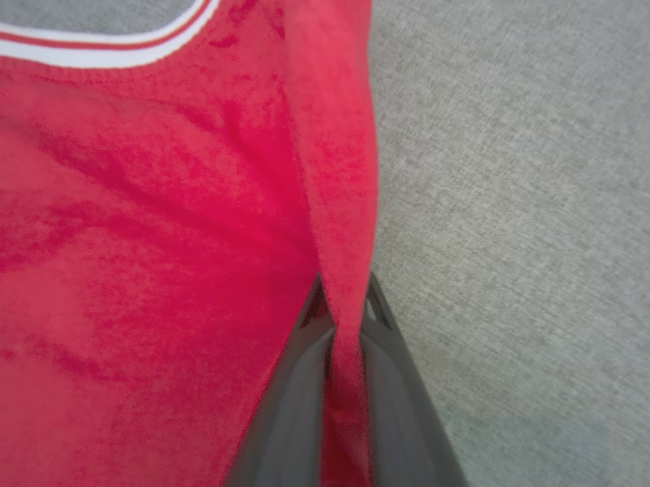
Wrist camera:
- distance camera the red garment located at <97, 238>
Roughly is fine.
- 0.12 m
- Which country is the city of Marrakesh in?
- Morocco
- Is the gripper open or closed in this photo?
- Closed on some fabric
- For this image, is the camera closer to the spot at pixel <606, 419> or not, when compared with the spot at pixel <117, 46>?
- yes
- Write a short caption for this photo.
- Gripper pinching red fabric on grey
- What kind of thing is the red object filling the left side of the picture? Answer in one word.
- Garment
